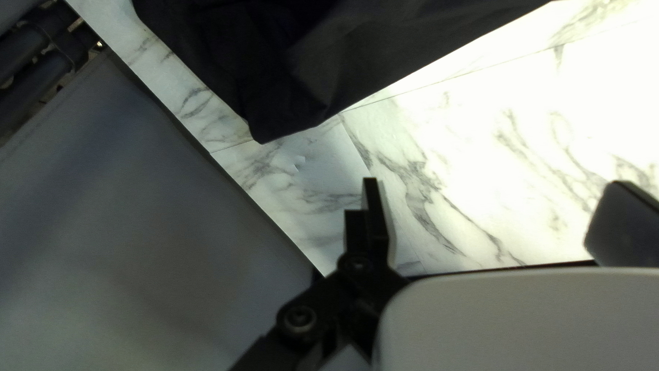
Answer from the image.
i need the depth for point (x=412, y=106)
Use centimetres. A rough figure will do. 32 centimetres
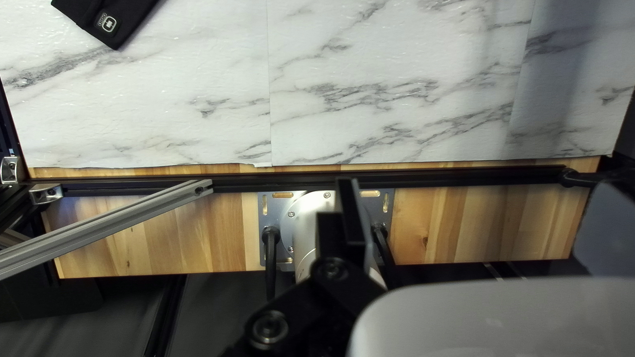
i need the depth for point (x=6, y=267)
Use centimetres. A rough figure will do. 37 centimetres
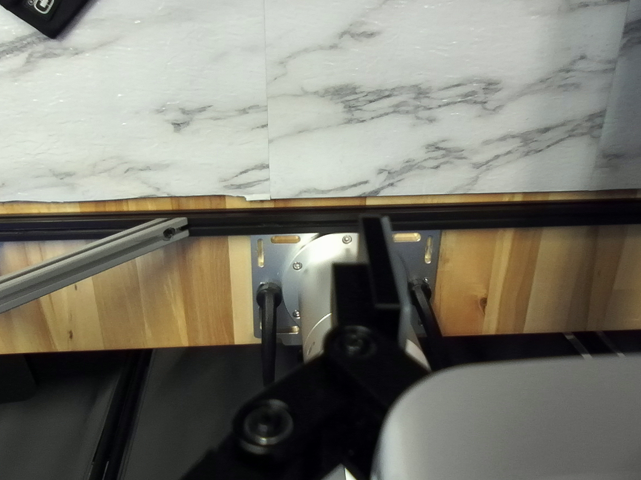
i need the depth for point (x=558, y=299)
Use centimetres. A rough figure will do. 63 centimetres
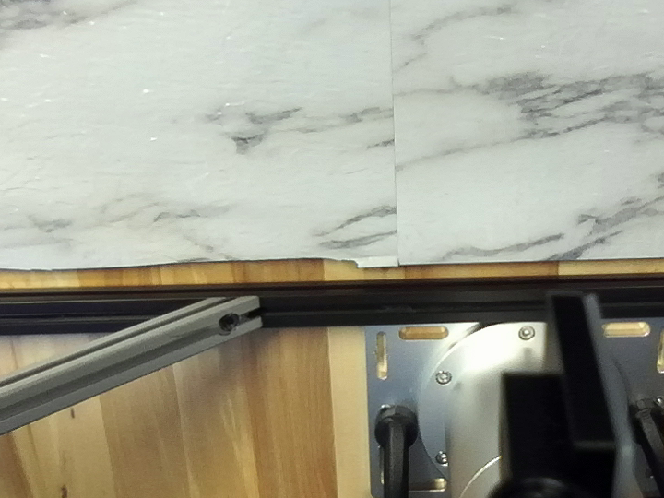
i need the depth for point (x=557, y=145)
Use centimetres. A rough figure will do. 51 centimetres
